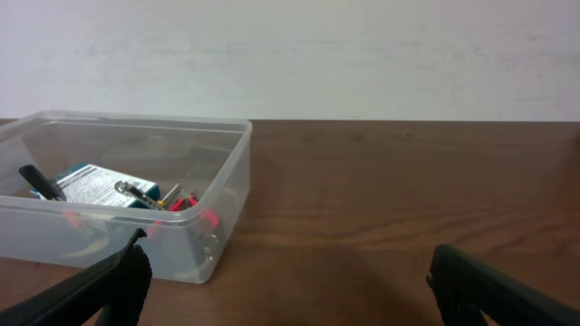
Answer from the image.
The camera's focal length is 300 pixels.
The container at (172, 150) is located 35.7 cm from the end effector's fingertips.
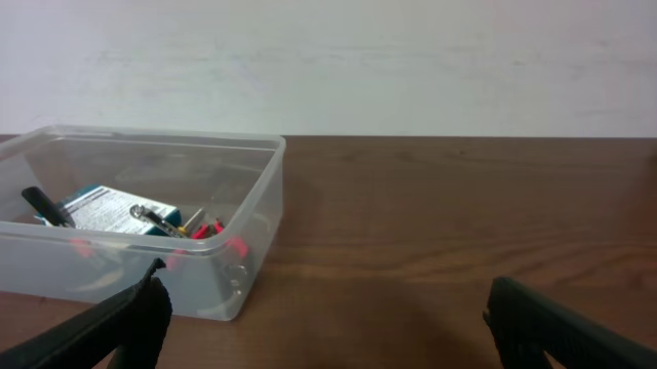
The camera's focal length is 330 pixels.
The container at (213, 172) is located 34.5 cm from the end effector's fingertips.
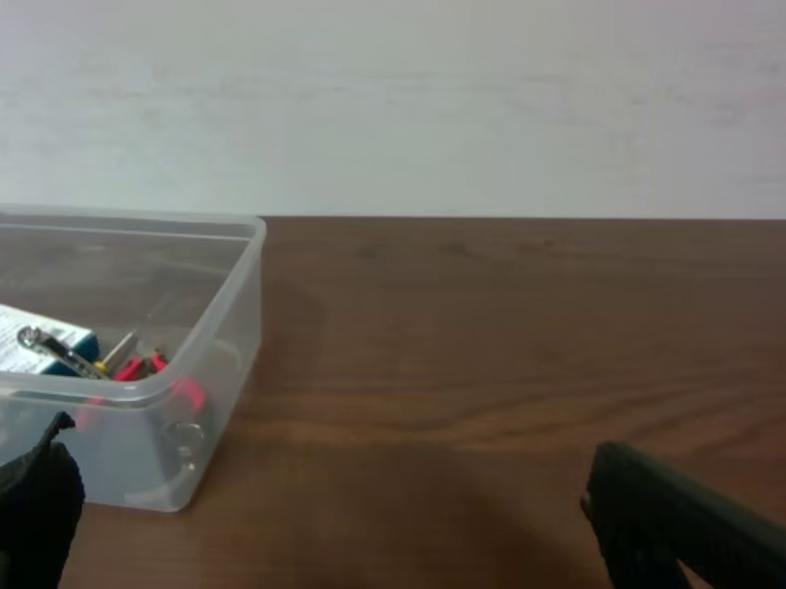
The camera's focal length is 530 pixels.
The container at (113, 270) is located 36.1 cm from the end effector's fingertips.
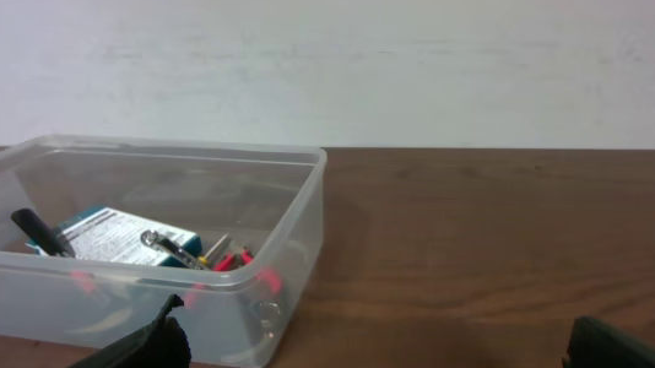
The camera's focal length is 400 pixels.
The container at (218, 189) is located 35.7 cm from the end effector's fingertips.
